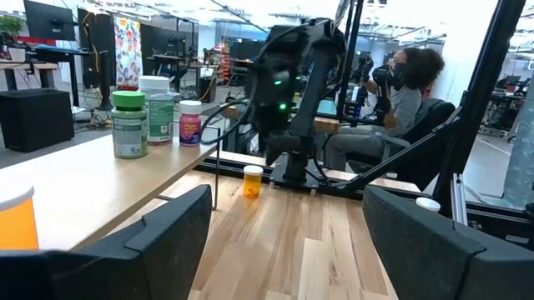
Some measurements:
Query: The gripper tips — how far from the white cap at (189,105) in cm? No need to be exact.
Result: 41 centimeters
